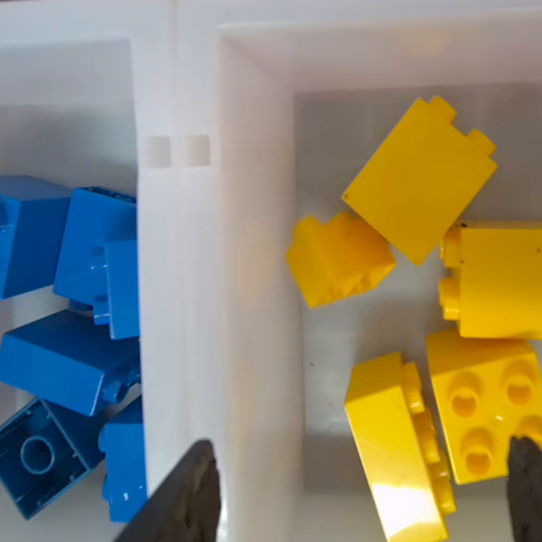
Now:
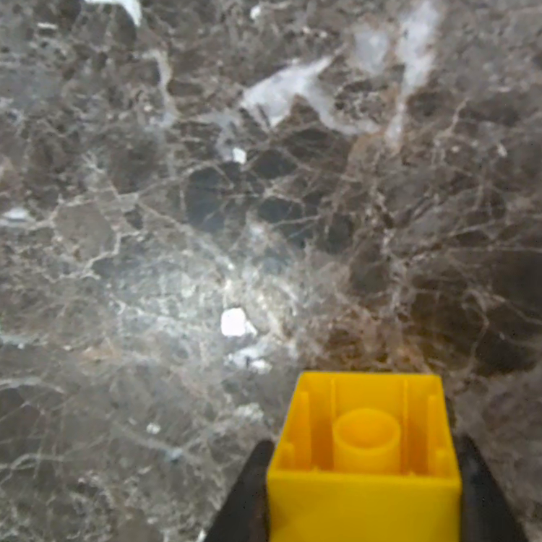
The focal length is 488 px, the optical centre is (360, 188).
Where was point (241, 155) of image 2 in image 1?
out of view
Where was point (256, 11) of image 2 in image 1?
out of view
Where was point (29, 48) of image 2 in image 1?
out of view
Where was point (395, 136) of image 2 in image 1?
out of view
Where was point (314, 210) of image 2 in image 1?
out of view
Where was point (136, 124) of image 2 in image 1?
out of view
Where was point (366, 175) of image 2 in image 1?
out of view
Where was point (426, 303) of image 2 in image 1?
out of view
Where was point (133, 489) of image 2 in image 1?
out of view
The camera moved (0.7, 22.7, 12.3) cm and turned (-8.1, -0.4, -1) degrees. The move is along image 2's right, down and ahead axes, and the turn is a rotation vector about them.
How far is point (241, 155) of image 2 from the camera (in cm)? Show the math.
In image 1: out of view, so can't triangulate
Depth ≈ 10.5 cm
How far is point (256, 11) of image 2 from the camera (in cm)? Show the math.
In image 1: out of view, so can't triangulate
Depth ≈ 10.0 cm
